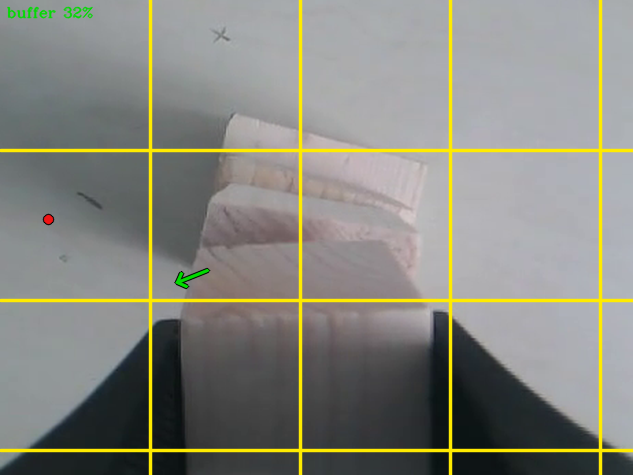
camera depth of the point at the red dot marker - 33.9 centimeters
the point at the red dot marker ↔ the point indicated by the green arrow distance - 7.3 centimeters
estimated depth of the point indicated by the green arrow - 34.3 centimeters
